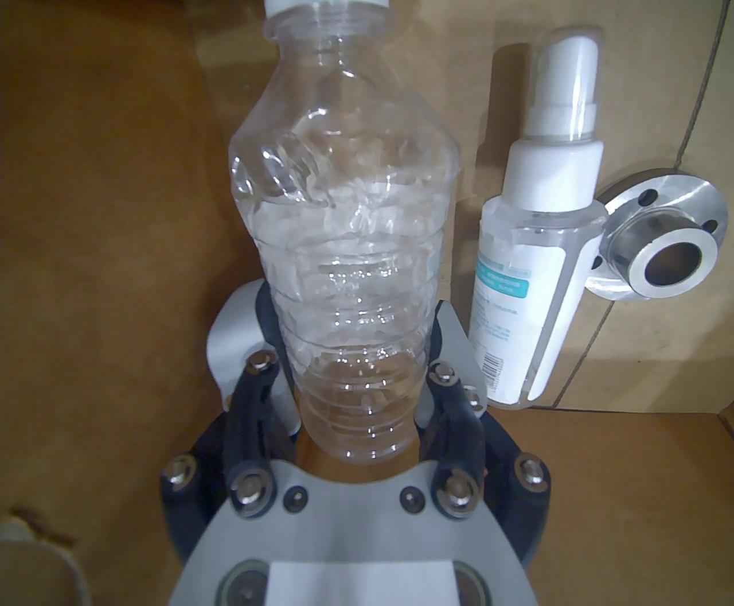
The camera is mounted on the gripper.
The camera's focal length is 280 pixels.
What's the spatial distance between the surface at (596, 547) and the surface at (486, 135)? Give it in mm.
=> 203 millimeters
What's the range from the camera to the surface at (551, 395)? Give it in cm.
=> 17.7 centimeters
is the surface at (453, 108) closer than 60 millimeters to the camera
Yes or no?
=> no
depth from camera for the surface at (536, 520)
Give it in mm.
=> 59 millimeters
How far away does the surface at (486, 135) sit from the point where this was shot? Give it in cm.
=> 9.7 centimeters
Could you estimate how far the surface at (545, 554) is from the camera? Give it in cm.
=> 12.6 centimeters
